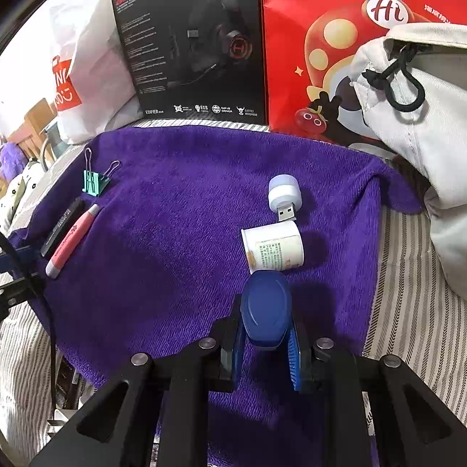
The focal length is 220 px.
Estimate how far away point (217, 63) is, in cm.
17.7
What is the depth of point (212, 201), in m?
0.17
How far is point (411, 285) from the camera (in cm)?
13.3
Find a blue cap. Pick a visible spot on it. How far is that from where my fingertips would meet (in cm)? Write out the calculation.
Where the fingertips would meet: at (267, 305), depth: about 12.9 cm
Blue cap: at (266, 295), depth: about 9.5 cm
Ahead = object depth - fingertip depth = 9.5 - 12.9 = -3.4 cm
Right of the fingertips: about -0.1 cm
Down from the fingertips: about -1.4 cm
Distance = sqrt(ahead^2 + right^2 + down^2) = sqrt((-3.4)^2 + (-0.1)^2 + (-1.4)^2) = 3.7 cm
